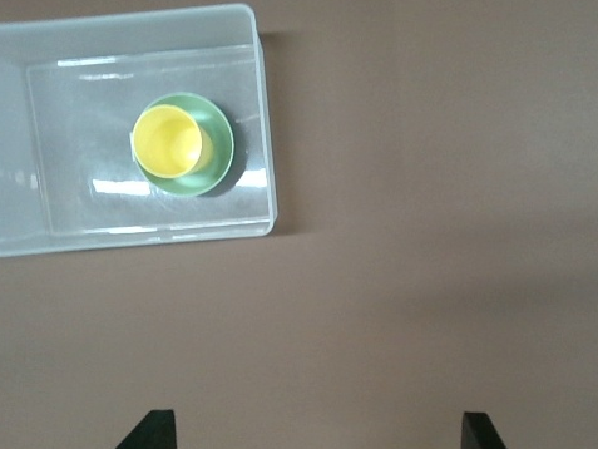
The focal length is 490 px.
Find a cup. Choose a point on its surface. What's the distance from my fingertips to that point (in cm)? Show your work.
Where the fingertips would meet: pixel (319, 441), depth: about 16.4 cm
Cup: pixel (172, 146), depth: about 56.7 cm
Forward = object depth - fingertip depth = 56.7 - 16.4 = 40.3 cm
Right of the fingertips: about -19.8 cm
Down from the fingertips: about -19.3 cm
Total distance = sqrt(forward^2 + right^2 + down^2) = sqrt(40.3^2 + (-19.8)^2 + (-19.3)^2) = 48.9 cm
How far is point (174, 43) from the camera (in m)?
0.581
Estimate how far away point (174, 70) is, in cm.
60.3
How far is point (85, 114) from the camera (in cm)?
60.8
